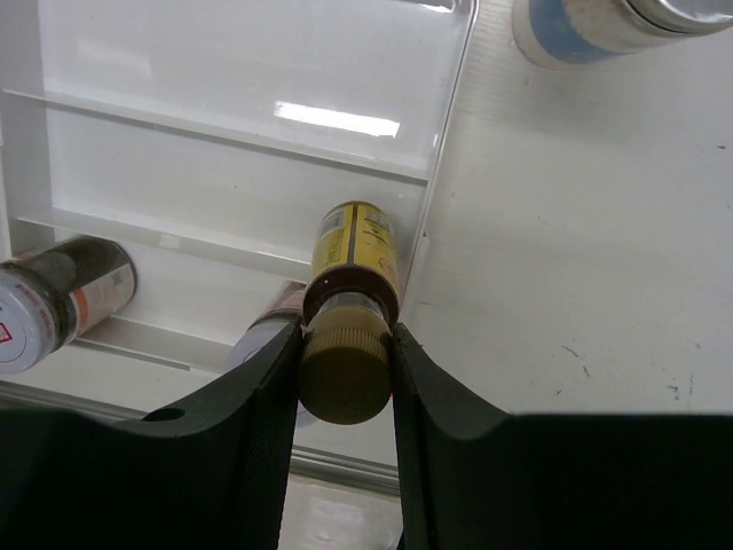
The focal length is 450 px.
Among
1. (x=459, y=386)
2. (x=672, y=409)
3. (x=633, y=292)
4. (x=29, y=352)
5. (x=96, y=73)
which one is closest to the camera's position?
(x=459, y=386)

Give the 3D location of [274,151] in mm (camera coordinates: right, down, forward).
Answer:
(-61, -85, 293)

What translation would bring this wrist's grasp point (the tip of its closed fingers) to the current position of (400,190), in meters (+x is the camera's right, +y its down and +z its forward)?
(0.028, -0.076, 0.145)

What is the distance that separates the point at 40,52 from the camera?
0.284 meters

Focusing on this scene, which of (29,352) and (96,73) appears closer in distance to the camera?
(29,352)

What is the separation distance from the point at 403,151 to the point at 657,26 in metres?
0.162

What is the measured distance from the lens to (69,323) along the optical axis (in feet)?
0.884

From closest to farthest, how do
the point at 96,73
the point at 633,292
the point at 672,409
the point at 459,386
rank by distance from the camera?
the point at 459,386 < the point at 96,73 < the point at 633,292 < the point at 672,409

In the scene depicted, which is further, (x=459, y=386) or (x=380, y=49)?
(x=380, y=49)

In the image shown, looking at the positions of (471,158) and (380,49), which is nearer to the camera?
(380,49)

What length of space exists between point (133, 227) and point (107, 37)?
122mm

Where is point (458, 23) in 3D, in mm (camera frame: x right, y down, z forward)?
(53, -150, 258)

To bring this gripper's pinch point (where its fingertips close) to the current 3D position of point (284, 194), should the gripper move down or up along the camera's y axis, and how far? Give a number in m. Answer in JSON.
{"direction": "up", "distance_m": 0.076}

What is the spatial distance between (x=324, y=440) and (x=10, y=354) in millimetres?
232

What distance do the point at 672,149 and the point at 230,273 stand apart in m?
0.304

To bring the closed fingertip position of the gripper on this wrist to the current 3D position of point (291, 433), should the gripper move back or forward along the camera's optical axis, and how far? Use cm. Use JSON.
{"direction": "back", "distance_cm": 2.3}

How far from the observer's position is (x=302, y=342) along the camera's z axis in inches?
5.49

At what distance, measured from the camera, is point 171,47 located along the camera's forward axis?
27.7cm

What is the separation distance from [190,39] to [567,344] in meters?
0.327

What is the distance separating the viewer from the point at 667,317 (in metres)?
0.315

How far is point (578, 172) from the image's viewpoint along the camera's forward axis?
0.285 m

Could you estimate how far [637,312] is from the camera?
0.315 metres

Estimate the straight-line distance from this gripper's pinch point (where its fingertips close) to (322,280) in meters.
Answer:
0.023

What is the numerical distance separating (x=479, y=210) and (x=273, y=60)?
16.2cm

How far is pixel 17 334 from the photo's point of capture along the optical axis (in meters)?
0.248

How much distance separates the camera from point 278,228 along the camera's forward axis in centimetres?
31.1

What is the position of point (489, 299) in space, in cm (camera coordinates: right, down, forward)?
(8.8, 1.3, 32.3)
